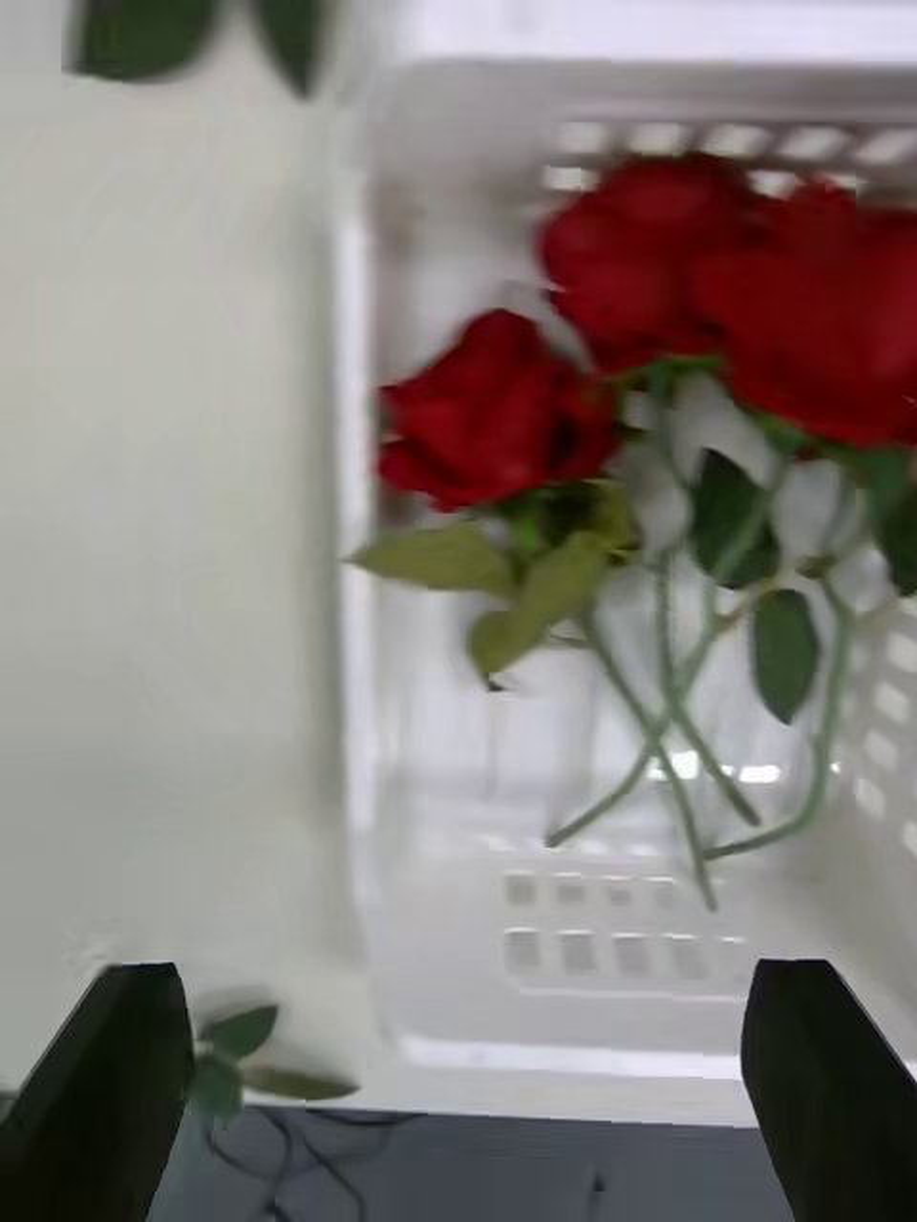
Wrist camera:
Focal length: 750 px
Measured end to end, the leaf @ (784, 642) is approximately 7 centimetres.
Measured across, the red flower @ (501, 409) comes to 8 centimetres.
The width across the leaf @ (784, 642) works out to 3 centimetres.
